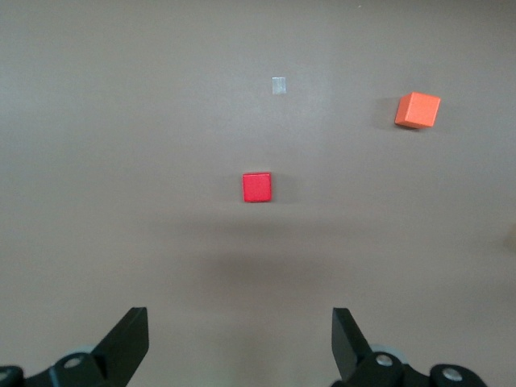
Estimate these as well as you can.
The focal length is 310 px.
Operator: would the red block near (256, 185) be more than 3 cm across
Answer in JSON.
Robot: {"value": true}
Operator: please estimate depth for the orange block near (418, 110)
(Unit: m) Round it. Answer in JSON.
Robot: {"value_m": 0.52}
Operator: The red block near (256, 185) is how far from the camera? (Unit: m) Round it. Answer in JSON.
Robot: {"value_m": 0.55}
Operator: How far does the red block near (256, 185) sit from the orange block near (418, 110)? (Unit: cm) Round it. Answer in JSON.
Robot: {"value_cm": 30}
